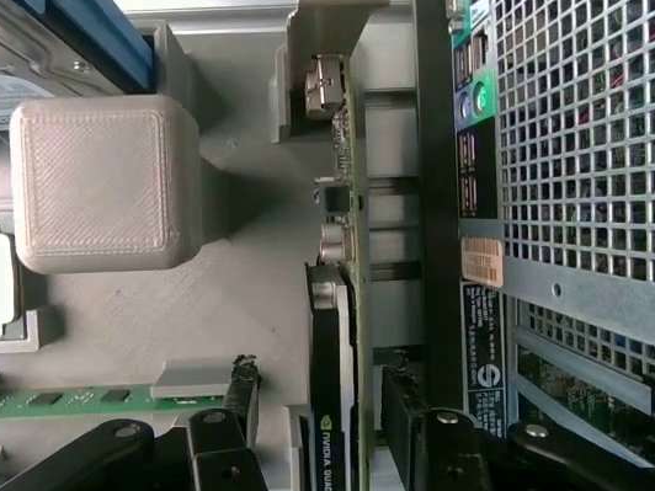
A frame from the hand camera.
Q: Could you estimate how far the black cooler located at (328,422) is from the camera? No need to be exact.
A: Roughly 15 cm.
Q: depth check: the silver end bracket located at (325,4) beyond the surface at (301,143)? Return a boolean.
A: False
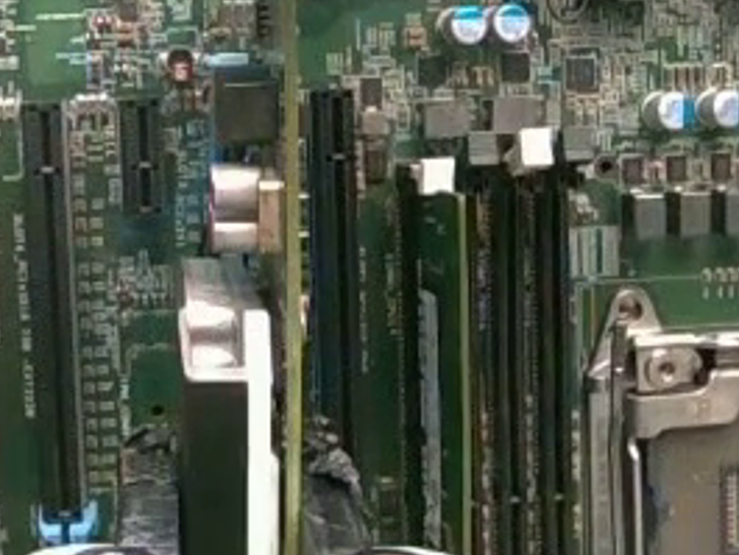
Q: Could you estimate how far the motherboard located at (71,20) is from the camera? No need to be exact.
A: Roughly 22 cm.
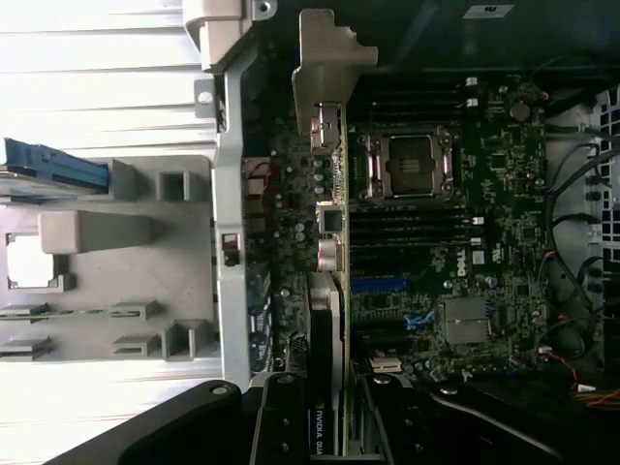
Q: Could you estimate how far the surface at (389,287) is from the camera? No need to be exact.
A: Roughly 38 cm.
